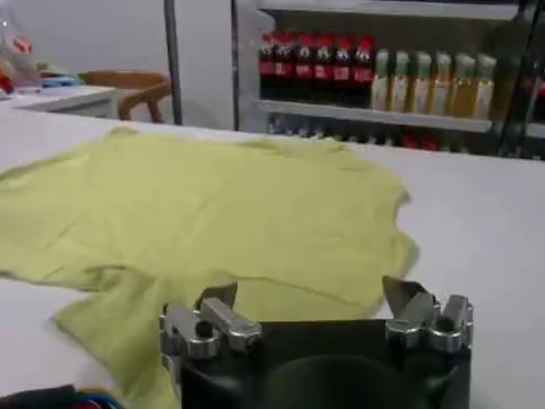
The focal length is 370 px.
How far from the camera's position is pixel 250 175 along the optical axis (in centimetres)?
52.6

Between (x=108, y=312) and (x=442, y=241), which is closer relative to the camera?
(x=108, y=312)

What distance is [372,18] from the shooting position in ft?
4.991

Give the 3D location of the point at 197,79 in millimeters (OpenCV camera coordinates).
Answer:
(-417, -696, 2107)

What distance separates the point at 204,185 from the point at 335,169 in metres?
0.195

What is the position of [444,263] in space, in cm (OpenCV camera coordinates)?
(15.9, 5.5, 32.6)

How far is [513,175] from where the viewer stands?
54.6 cm

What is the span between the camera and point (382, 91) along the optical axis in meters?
1.308

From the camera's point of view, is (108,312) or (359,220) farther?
(359,220)

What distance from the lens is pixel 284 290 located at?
29.2 cm

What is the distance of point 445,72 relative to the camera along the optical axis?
1228 millimetres

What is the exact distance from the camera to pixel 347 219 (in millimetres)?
404

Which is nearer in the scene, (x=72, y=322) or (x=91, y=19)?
(x=72, y=322)

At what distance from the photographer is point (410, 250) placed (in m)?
0.348

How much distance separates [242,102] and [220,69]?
0.741 meters

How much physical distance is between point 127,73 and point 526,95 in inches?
69.77

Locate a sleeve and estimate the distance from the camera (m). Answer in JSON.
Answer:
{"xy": [112, 323], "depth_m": 0.257}

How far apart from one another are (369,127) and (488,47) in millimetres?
542
